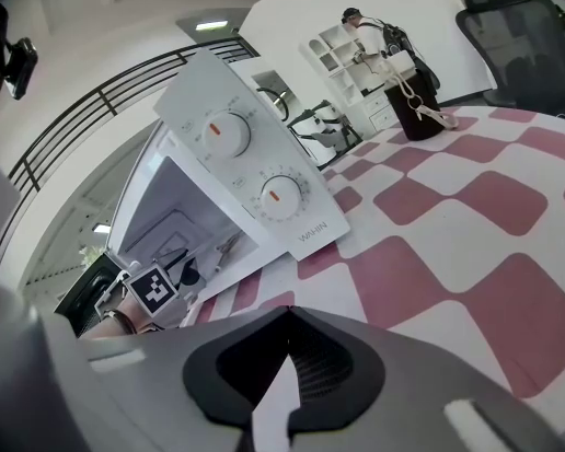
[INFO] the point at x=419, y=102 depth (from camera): 17.1 cm
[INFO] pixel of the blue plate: no blue plate in this image
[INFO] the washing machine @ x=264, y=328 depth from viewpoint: not found
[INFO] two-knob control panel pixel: x=265, y=193
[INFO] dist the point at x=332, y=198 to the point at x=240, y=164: 9.5 cm
